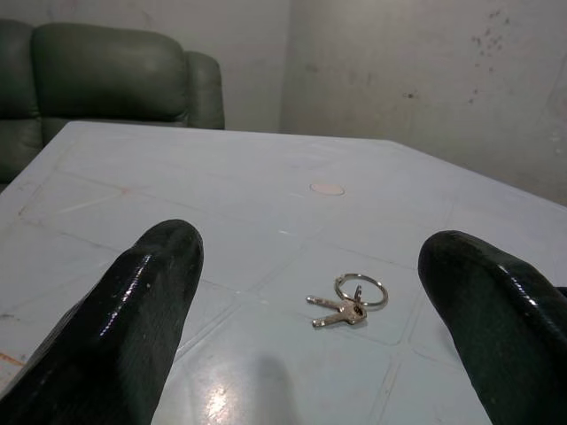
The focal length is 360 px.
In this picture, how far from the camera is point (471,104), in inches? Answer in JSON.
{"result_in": 35.4}
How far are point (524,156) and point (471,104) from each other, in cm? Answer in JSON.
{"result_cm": 17.8}
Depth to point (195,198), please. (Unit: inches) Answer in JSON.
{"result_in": 17.2}
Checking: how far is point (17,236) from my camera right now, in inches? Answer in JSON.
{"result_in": 12.1}
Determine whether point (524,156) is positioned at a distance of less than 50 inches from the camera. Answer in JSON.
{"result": true}
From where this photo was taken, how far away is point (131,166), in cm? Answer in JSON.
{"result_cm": 52.2}
